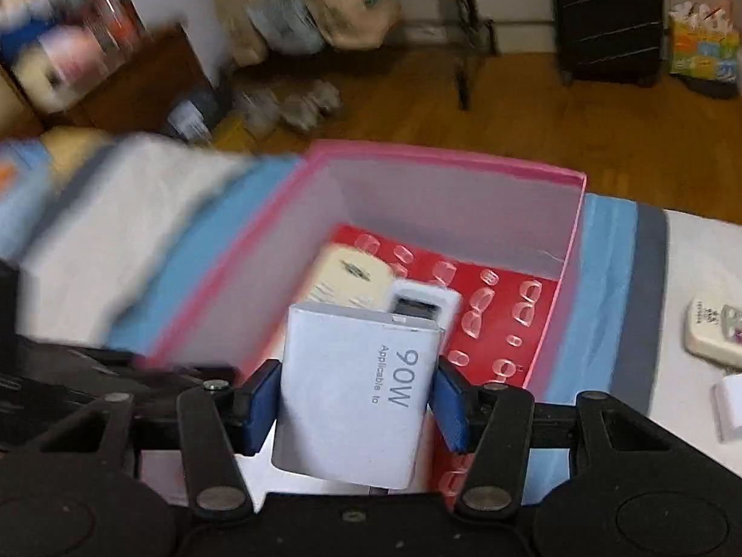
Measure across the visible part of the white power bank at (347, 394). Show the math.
Physical size ≈ 4.1 cm
Edge pixels: (281, 385), (426, 406)
Size in the image = √((426 - 281)² + (406 - 385)²) = 147 px
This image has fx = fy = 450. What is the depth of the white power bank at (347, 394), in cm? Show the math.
Distance from the camera = focal length · physical size / size in the image = 450 · 4.1 / 147 = 12.6 cm
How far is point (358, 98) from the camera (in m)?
1.478
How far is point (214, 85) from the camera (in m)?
1.087
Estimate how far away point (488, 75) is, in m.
1.378
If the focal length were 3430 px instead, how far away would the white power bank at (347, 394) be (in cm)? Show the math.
Distance from the camera = focal length · physical size / size in the image = 3430 · 4.1 / 147 = 95.7 cm
